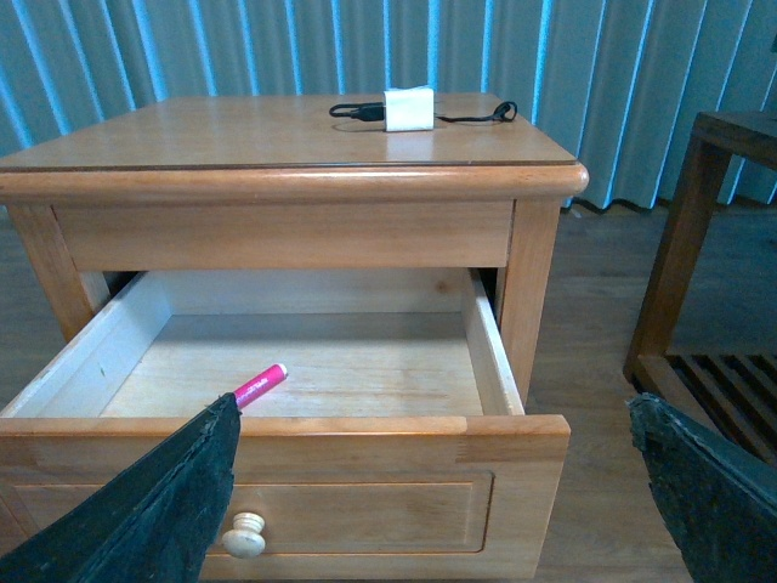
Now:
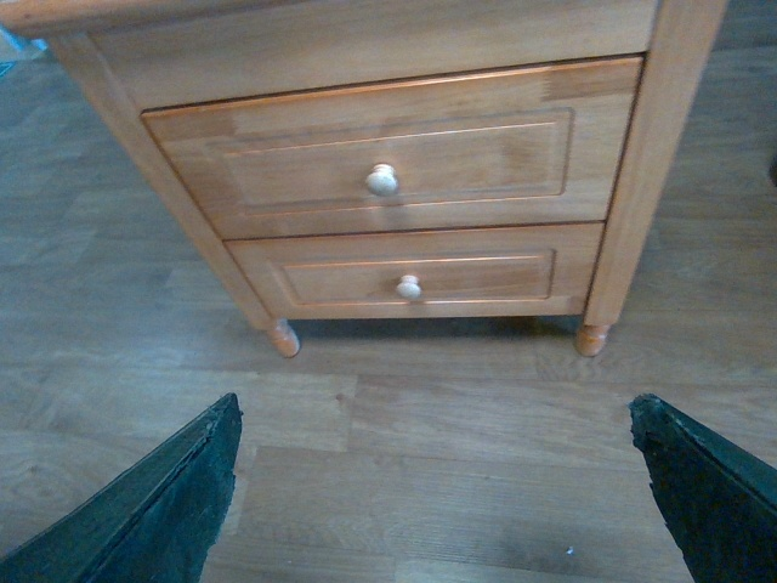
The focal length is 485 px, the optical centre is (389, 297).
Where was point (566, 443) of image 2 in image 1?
out of view
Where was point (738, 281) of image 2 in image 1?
[611, 464]
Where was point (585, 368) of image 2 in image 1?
hidden
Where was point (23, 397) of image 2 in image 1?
out of view
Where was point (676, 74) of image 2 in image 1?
[530, 285]
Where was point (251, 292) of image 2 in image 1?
hidden
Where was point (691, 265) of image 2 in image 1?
[571, 449]
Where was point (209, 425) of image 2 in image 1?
on the gripper
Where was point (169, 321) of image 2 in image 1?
hidden
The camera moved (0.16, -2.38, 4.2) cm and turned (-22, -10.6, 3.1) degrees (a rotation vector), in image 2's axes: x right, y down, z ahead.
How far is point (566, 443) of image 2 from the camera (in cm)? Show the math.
Match in image 1: out of view, so can't triangulate
Estimated depth ~ 56.8 cm
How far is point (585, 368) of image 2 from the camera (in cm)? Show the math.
Match in image 1: hidden, so can't triangulate
Estimated depth ~ 61.9 cm
